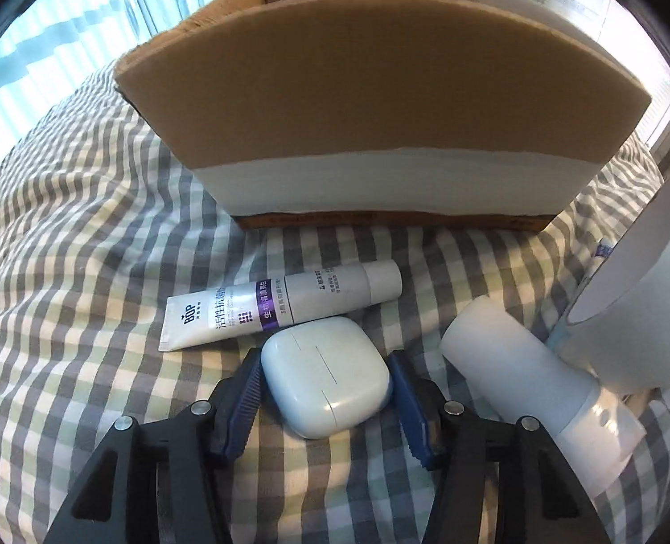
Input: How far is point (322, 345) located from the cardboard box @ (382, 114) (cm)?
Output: I get 8.3 cm.
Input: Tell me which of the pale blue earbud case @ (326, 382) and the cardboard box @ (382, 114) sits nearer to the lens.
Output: Looks like the cardboard box.
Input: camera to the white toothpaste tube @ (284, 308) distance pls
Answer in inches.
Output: Around 4.4 in.
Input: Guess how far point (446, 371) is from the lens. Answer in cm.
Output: Looks like 10.4 cm.
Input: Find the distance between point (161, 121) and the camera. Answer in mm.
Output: Approximately 66 mm.
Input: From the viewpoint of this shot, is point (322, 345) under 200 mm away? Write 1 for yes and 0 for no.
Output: 1
